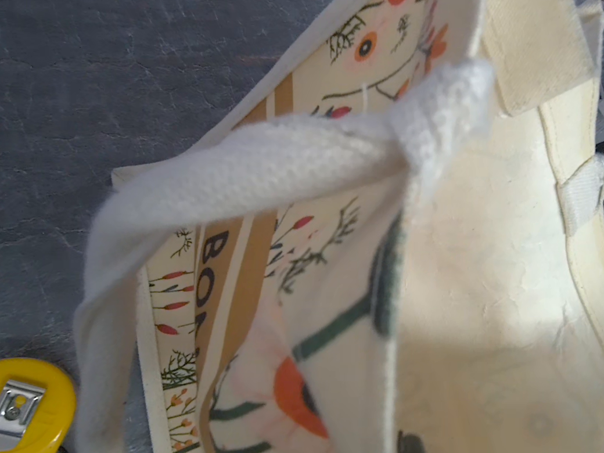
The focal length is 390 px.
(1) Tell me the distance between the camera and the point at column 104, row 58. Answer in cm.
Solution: 34.3
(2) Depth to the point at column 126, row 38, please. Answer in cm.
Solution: 35.3
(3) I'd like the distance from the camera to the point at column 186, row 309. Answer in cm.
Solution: 29.6
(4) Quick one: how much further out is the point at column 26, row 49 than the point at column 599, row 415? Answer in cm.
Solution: 11.3
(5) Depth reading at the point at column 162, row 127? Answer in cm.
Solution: 34.2
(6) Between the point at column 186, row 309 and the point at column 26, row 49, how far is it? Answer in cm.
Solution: 20.7
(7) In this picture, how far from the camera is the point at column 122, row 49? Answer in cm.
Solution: 35.0
